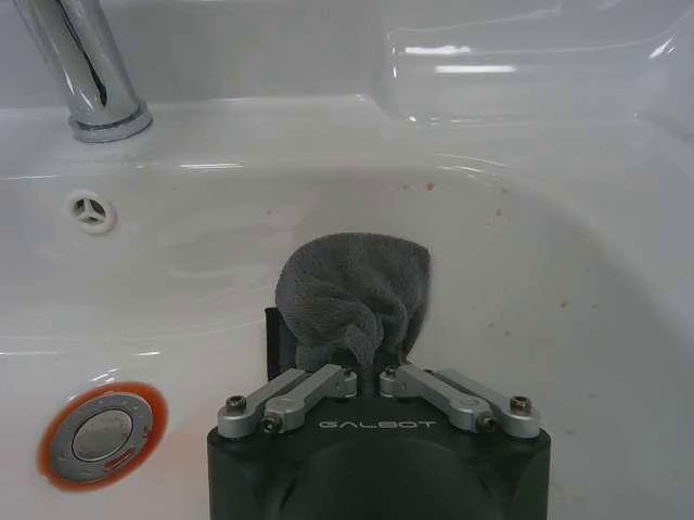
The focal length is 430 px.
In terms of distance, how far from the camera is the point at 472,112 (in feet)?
0.948

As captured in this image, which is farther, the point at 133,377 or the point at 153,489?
the point at 133,377

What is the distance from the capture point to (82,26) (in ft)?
0.774

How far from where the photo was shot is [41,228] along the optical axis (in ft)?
0.875

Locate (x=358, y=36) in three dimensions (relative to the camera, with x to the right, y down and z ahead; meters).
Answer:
(0.012, -0.157, 0.289)

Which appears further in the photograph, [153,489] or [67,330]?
[67,330]

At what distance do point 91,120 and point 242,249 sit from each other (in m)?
0.127

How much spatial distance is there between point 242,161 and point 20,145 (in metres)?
0.156

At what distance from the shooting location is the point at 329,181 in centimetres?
25.3

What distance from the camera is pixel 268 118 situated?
294mm

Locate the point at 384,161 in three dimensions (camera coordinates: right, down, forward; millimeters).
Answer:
(26, -60, 251)

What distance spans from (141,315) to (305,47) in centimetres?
22.1

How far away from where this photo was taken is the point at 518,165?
24.1cm

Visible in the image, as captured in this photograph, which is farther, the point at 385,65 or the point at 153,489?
the point at 385,65

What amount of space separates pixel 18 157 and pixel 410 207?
25.0 centimetres

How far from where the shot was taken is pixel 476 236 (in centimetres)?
23.7

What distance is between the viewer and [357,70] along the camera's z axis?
0.996 feet

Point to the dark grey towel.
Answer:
[352, 288]
